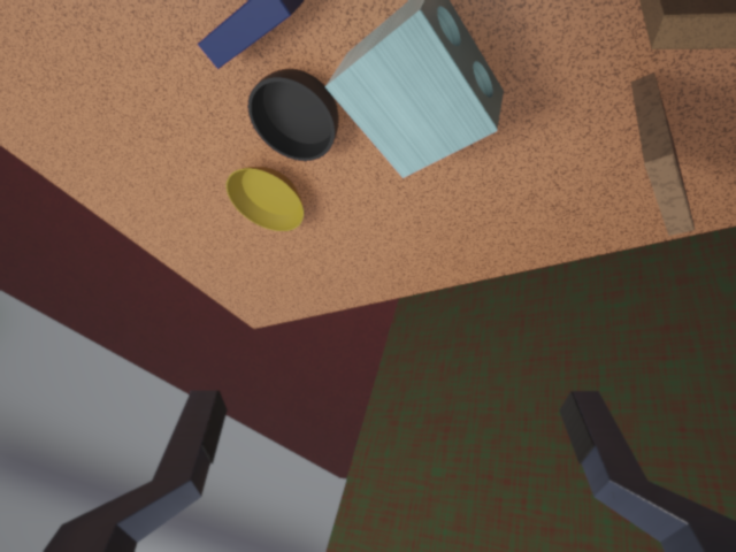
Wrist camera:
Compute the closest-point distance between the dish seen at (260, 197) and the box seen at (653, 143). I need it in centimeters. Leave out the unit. 25
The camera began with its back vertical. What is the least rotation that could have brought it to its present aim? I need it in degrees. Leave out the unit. 35
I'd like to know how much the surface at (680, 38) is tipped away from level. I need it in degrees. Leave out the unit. 0
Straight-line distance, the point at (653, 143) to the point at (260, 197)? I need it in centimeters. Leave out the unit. 32
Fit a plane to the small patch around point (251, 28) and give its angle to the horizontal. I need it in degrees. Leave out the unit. 0
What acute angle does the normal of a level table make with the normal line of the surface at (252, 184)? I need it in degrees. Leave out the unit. 0
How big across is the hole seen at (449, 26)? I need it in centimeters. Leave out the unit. 2
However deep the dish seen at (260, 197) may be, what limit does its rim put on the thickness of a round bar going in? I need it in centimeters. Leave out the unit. 7
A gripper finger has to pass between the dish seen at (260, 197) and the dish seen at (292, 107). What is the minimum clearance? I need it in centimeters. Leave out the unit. 3
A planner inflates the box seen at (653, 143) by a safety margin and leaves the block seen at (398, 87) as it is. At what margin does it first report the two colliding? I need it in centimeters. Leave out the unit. 7
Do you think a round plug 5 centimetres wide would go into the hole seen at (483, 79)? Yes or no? No.
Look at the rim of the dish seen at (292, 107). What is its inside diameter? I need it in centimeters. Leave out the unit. 6
